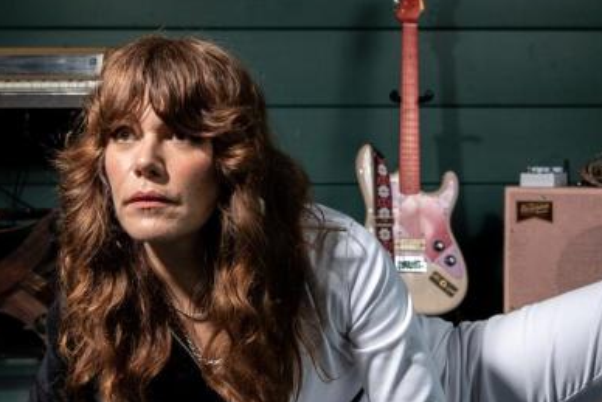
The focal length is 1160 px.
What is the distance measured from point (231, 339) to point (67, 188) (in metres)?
0.27

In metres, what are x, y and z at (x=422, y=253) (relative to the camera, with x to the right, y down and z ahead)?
(0.39, 0.17, 3.69)

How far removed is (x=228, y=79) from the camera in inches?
51.9

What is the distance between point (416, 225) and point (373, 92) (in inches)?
22.4

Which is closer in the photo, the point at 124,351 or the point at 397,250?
the point at 124,351

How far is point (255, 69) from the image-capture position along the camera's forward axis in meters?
4.01

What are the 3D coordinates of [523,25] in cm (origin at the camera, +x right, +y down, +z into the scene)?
(78, -61, 406)

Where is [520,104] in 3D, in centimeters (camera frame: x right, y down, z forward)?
(77, -34, 406)

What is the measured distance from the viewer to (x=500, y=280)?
4022 mm

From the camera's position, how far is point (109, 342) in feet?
4.61

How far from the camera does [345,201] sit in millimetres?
4073

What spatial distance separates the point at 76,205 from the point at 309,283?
30cm

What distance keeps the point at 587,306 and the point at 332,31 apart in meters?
2.64

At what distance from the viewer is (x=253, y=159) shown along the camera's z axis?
1.32m

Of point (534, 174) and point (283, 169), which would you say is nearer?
point (283, 169)

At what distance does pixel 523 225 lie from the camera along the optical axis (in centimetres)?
346

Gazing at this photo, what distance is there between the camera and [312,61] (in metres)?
4.03

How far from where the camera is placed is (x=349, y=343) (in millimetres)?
1369

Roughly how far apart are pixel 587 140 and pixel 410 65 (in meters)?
0.72

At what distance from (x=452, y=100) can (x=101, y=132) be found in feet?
9.34
